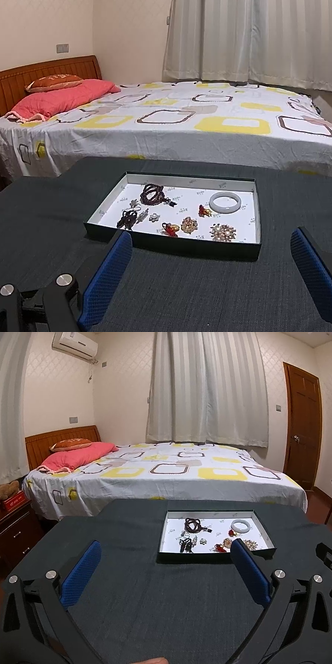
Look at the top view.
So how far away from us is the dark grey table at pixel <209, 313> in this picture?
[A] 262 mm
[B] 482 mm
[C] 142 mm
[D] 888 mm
A
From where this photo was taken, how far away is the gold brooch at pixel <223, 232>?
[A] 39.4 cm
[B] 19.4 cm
A
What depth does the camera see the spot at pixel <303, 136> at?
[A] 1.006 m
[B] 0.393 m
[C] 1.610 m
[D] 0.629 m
D
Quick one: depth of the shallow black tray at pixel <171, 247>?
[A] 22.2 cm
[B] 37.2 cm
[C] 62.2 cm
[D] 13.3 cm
B
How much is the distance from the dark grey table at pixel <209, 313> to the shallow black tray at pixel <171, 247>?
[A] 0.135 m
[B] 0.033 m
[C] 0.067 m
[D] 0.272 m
A
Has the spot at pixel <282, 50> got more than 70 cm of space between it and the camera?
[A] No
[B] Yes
B
